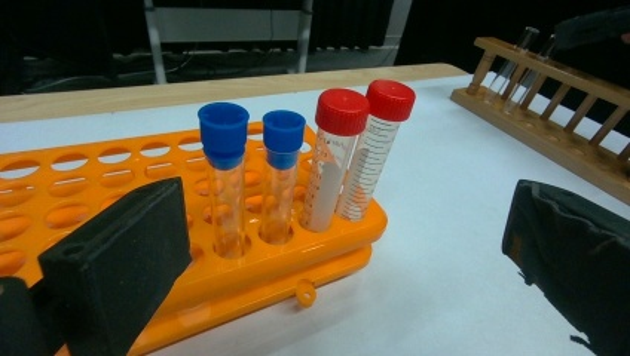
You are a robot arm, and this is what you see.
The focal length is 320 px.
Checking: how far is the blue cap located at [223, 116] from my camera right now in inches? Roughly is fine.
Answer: 4 inches from the camera.
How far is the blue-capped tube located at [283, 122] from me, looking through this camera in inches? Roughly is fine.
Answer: Roughly 5 inches.
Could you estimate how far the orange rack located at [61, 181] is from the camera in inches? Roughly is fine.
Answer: That's 7 inches.
